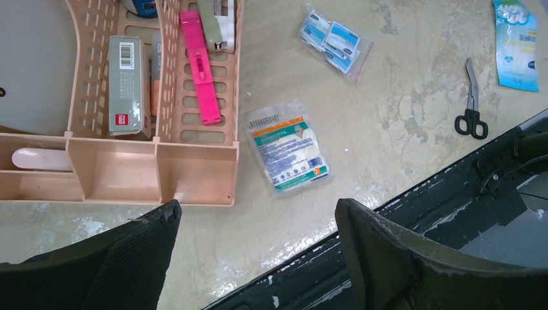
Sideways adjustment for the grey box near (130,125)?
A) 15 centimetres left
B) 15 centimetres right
A
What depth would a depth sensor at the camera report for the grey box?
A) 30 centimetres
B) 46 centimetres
A
